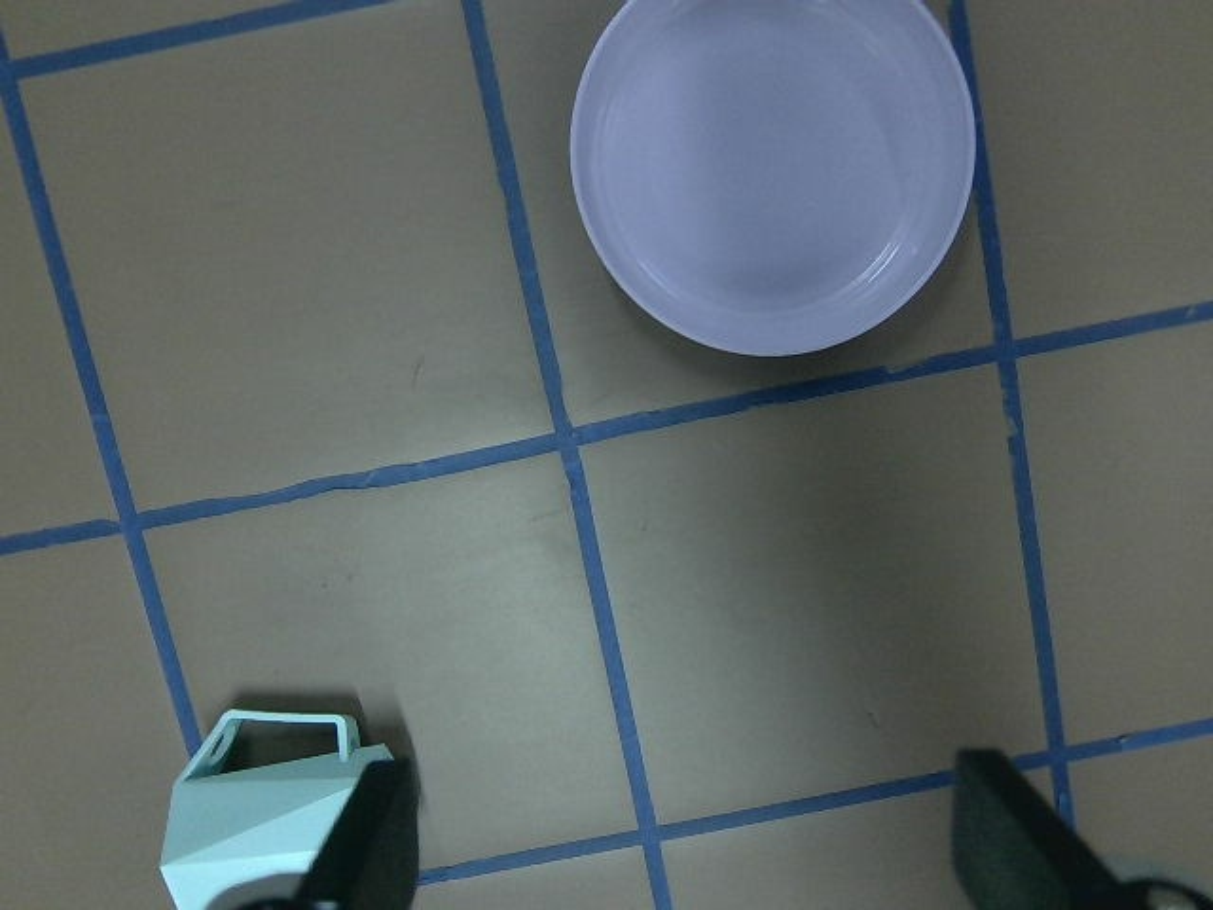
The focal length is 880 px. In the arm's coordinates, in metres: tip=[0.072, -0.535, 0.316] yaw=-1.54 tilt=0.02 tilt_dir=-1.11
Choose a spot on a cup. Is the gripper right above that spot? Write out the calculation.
Cup: pixel (266, 819)
Spot straight below the gripper: (626, 502)
Gap right in the picture ≈ -0.185 m
Gap up in the picture ≈ -0.145 m
Picture right, in the arm's axes = (cos(yaw), sin(yaw)) = (cos(-1.54), sin(-1.54)) = (0.031, -1.000)
Picture up, in the arm's axes = (-sin(yaw), cos(yaw)) = (1.000, 0.031)
Move = gap right × picture right + gap up × picture up = -0.185 × (0.031, -1.000) + (-0.145) × (1.000, 0.031) = (-0.151, 0.181) m
Goal = tip + move = (0.072, -0.535) + (-0.151, 0.181) = (-0.079, -0.354) m
Length of the move = √((-0.151)² + 0.181²) = 0.236 m
Lined up (within 0.02 m)? 0.236 ≥ 0.02, so no
